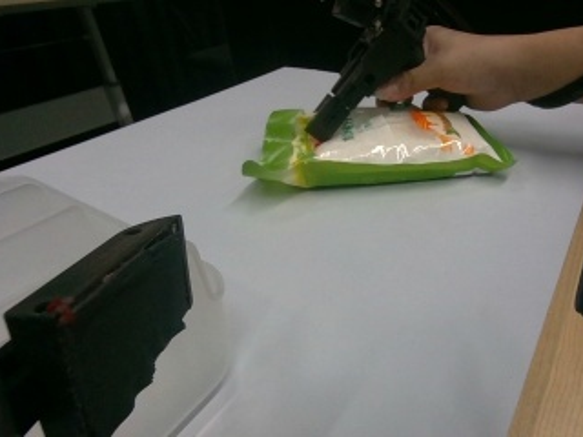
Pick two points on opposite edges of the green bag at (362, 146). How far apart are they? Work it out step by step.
Actual size ≈ 20.2 cm
Edges: (262, 149), (497, 143)
Size in pixels = sqrt((497 - 262)^2 + (149 - 143)^2) = 235 px
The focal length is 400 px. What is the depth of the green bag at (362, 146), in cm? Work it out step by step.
Depth = focal length * actual size / size in pixels = 400 * 20.2 / 235 = 34.4 cm
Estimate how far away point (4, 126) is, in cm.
146.3
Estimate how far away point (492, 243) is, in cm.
26.6
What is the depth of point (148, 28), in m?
2.004
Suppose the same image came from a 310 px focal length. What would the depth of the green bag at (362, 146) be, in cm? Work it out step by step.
Depth = focal length * actual size / size in pixels = 310 * 20.2 / 235 = 26.6 cm
